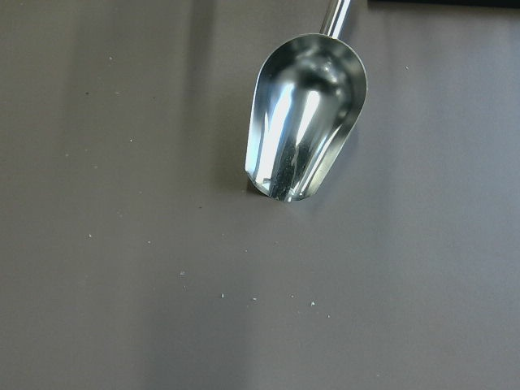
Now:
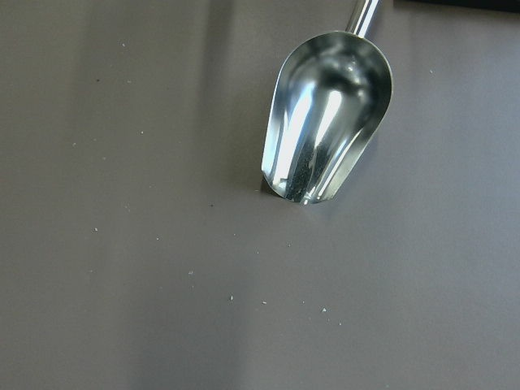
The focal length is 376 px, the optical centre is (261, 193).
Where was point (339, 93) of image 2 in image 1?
[317, 92]
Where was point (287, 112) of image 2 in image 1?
[267, 114]
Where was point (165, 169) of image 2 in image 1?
[154, 174]
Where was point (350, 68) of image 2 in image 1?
[326, 68]
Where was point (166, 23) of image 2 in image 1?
[150, 35]
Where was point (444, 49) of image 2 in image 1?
[418, 45]
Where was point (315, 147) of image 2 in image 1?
[297, 146]
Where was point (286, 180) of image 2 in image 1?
[270, 180]
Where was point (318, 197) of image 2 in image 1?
[301, 193]
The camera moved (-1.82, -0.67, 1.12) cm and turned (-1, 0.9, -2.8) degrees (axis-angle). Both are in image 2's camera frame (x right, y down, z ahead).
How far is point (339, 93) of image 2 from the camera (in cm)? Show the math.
Same point in image 1: (317, 92)
Lens distortion: small
Without the rotation = (317, 92) rotated by (1, -0.9, 2.8) degrees = (316, 88)
Parallax in x = 316 − 339 = -23 px
Pixels from centre = 316 − 261 = 55 px
Depth = (focal length × move right − pixels from centre × move ahead) / parallax = (376 × (-1.82) − 55 × 1.12) / (-23) = (-684.32 − 61.6) / (-23) = -745.92 / (-23) = 32.4 cm
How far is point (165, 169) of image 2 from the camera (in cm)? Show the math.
Same point in image 1: (154, 174)
Lens distortion: small
Without the rotation = (154, 174) rotated by (1, -0.9, 2.8) degrees = (149, 162)
Parallax in x = 149 − 165 = -16 px
Pixels from centre = 149 − 261 = -112 px
Depth = (focal length × move right − pixels from centre × move ahead) / parallax = (376 × (-1.82) − (-112) × 1.12) / (-16) = (-684.32 − (-125.44)) / (-16) = -558.88 / (-16) = 34.9 cm
